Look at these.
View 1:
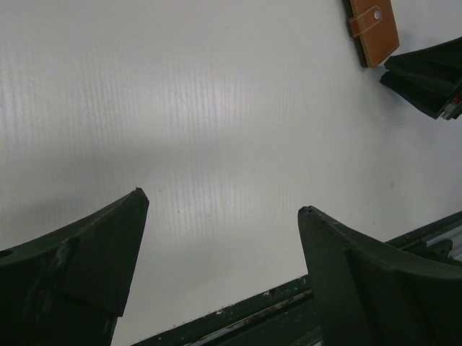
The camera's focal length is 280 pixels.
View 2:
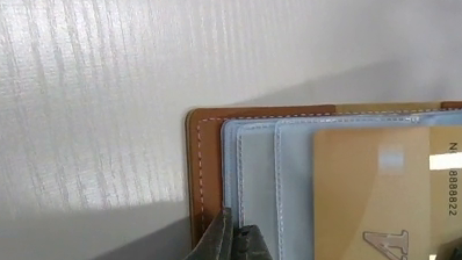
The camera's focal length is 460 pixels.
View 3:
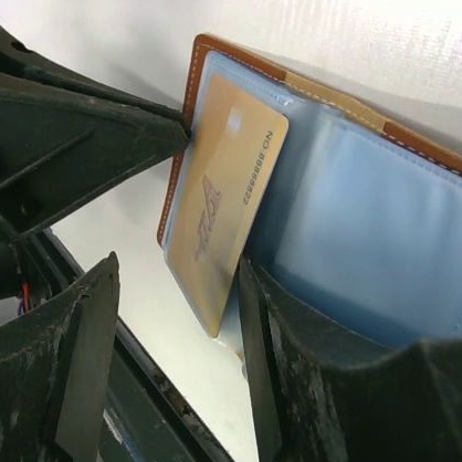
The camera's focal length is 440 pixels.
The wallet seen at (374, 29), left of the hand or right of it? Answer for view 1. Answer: Should be right.
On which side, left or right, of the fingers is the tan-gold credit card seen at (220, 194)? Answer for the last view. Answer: Easy: right.
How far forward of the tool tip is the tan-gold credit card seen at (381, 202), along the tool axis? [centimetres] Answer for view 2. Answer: 1.2 cm ahead.
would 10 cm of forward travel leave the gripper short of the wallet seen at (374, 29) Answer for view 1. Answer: yes
